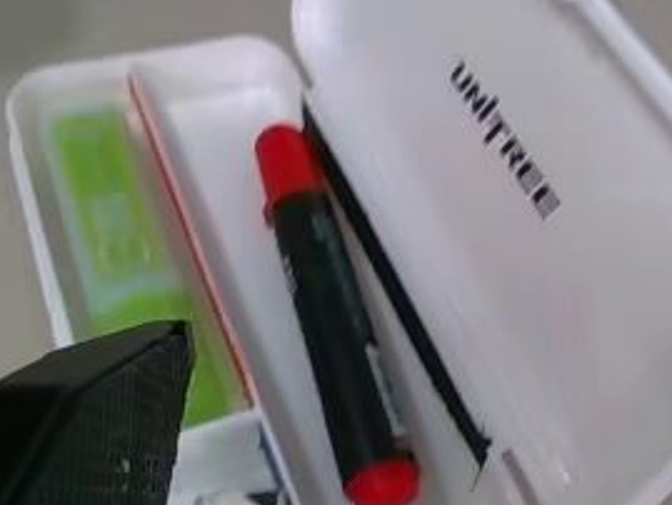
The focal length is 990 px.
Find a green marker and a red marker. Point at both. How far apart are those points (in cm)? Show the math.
Green marker: at (121, 226), depth: about 26.2 cm
Red marker: at (331, 321), depth: about 24.7 cm
Gap in the image plane: about 6.2 cm
Depth gap = 26.2 - 24.7 = 1.5 cm
Total distance = sqrt(gap in the image plane^2 + depth gap^2) = sqrt(6.2^2 + 1.5^2) = 6.4 cm
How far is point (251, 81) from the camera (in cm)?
31.6
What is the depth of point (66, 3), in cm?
34.6
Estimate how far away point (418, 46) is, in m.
0.265
